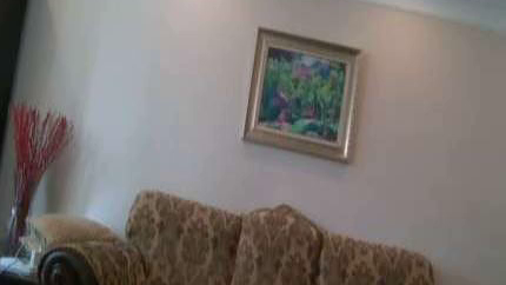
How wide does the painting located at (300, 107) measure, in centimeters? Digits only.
76.8
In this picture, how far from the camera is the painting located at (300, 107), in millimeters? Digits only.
2894
